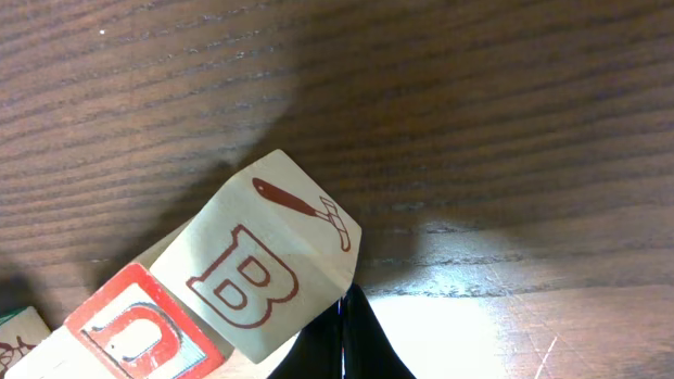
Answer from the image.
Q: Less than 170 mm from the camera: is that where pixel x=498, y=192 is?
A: Yes.
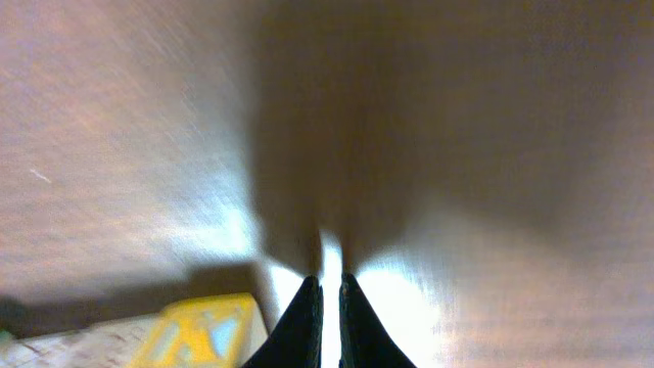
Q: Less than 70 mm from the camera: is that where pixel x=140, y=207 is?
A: No.
